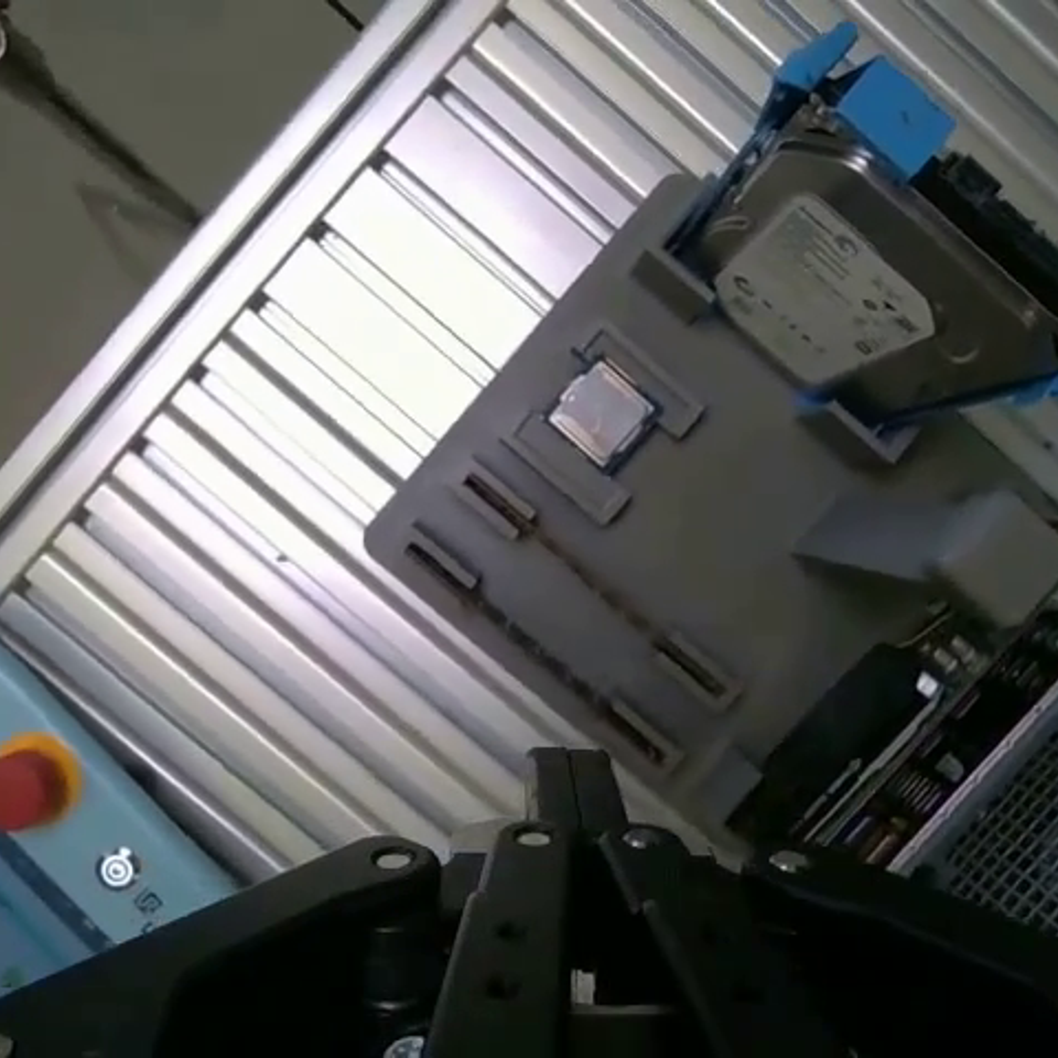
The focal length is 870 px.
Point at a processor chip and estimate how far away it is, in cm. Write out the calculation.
Location: (600, 413)
Opposite edges: (569, 384), (633, 442)
Span in pixels = sqrt((633 - 569)^2 + (442 - 384)^2) = 86 px
Actual span ≈ 3.5 cm
Distance from the camera = focal length * actual span / span in pixels = 870 * 3.5 / 86 = 35.4 cm
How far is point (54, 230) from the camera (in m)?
1.043
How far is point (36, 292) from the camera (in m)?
1.047
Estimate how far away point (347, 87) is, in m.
0.359
